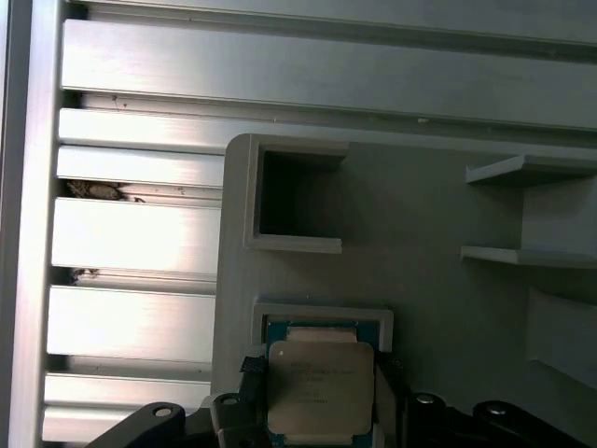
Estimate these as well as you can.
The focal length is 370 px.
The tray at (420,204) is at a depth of 16.2 cm.
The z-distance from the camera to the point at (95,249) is 16.3 cm.
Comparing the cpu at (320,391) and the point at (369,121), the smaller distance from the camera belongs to the cpu at (320,391).
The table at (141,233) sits 16.4 cm from the camera.
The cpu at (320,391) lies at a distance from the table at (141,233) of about 10.2 cm.
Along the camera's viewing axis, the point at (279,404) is 14.2 cm out.
